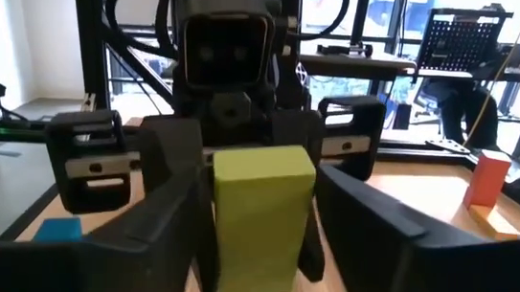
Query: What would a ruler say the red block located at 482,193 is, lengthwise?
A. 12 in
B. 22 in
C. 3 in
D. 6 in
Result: C
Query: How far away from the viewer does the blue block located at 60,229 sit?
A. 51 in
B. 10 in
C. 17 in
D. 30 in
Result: B
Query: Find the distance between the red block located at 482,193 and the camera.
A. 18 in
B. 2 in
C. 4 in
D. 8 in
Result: A
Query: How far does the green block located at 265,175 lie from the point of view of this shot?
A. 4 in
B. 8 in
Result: A
